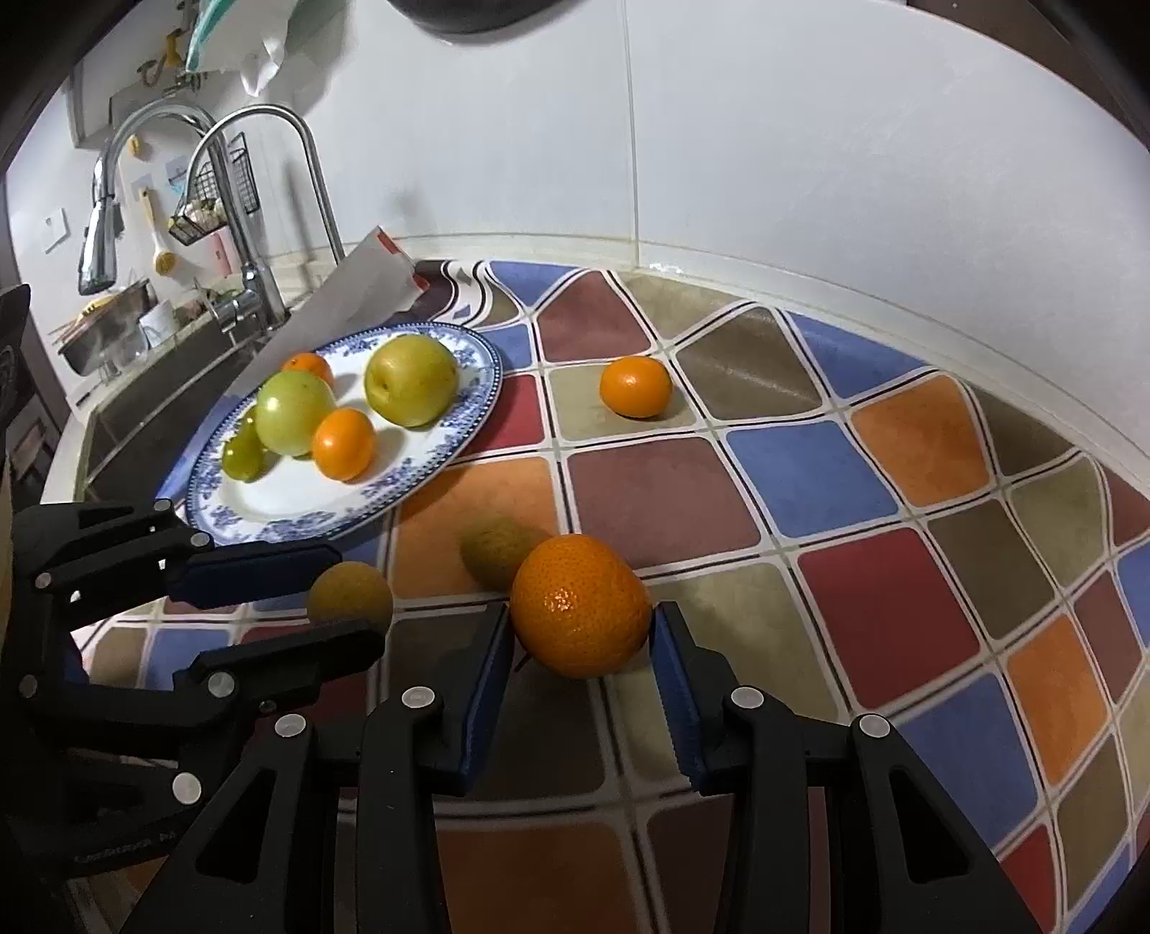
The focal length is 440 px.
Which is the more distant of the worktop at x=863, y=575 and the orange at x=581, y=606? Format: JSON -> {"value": "worktop"}
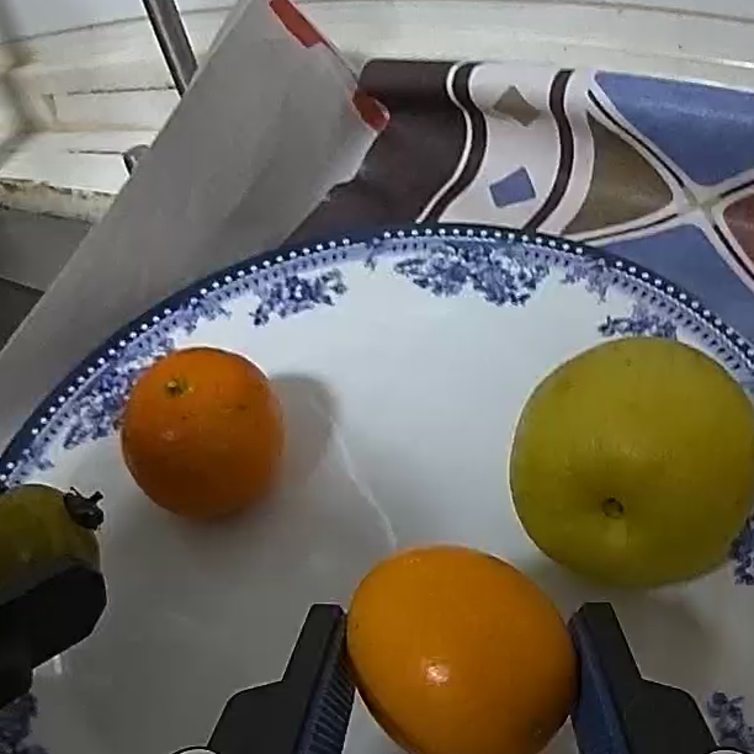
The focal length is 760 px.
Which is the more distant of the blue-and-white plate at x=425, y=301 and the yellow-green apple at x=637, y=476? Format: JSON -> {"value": "blue-and-white plate"}
